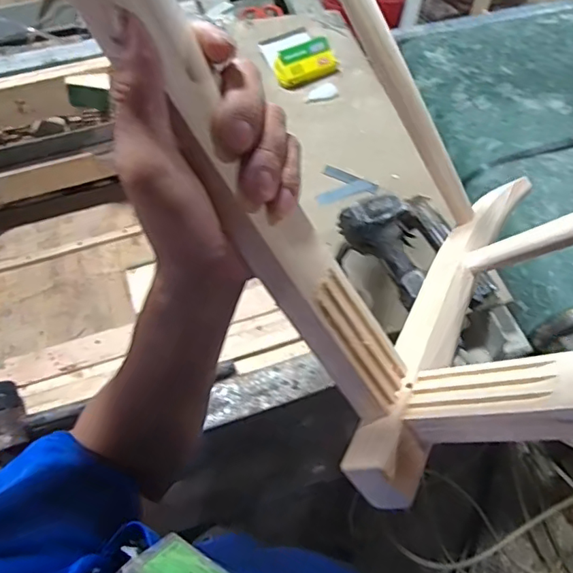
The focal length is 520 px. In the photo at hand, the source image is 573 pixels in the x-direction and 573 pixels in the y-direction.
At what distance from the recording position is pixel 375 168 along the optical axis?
975 millimetres

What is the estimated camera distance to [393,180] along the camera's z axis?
0.957 metres

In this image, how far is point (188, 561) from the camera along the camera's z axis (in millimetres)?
321

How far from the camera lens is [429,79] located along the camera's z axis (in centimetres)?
126.1

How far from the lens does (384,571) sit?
1333 mm

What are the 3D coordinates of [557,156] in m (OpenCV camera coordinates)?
(0.581, -0.279, 1.120)

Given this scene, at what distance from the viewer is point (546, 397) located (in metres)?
0.277

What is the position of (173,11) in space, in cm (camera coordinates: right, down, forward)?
(-5.7, -14.0, 26.5)

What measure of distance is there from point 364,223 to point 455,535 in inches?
39.58

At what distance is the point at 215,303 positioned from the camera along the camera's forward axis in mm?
316

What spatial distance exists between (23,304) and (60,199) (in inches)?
12.95

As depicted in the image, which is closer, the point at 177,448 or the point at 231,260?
the point at 231,260

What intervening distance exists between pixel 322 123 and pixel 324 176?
5.19 inches

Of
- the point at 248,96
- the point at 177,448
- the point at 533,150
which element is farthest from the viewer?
the point at 533,150

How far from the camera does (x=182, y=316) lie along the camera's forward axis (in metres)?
0.310

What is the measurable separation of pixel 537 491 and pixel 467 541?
22.5 centimetres

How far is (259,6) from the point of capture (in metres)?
1.417

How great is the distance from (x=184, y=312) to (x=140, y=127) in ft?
0.363

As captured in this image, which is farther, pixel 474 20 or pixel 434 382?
pixel 474 20

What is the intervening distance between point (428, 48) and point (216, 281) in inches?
48.62

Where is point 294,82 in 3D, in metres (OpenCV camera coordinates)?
(0.016, -0.421, 1.080)

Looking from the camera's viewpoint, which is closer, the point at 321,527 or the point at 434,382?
the point at 434,382

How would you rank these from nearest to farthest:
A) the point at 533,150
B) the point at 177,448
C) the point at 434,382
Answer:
the point at 434,382 → the point at 177,448 → the point at 533,150
